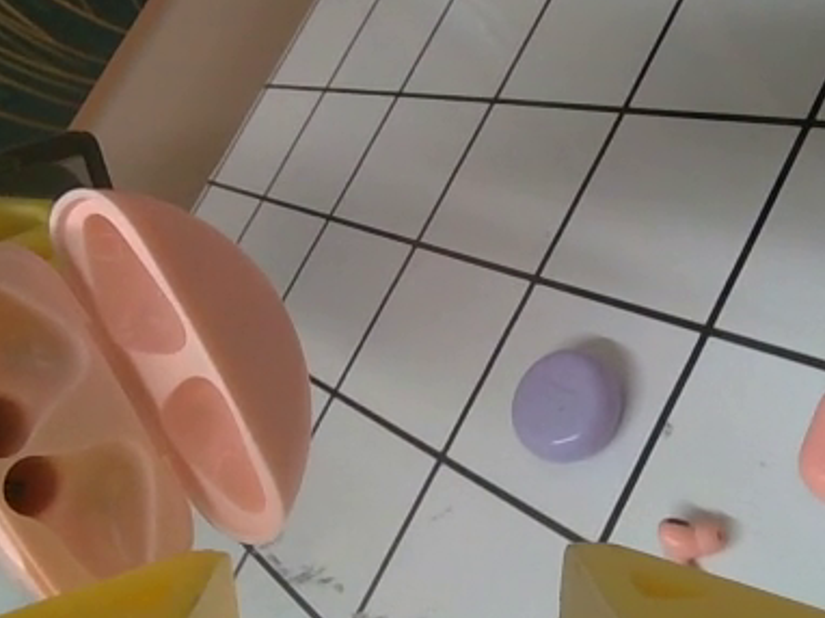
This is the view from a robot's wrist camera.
Does the left side of the frame lie nearer to the disc than the right side does?
=> no
With x growing to the right, is centre_x minus the disc's x less than zero?
=> yes
